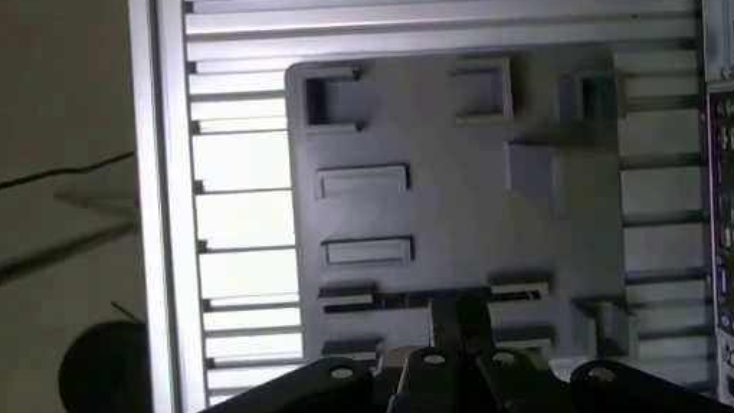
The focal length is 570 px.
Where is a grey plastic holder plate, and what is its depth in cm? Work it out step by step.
Position in the image: (459, 183)
Edges: (295, 219), (619, 197)
Size in pixels = sqrt((619 - 295)**2 + (219 - 197)**2) = 325 px
Real size ~ 21.5 cm
Distance from the camera = focal length * real size / size in pixels = 570 * 21.5 / 325 = 37.7 cm
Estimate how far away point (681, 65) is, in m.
0.382
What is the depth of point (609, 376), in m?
0.112
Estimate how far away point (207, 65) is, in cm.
37.5
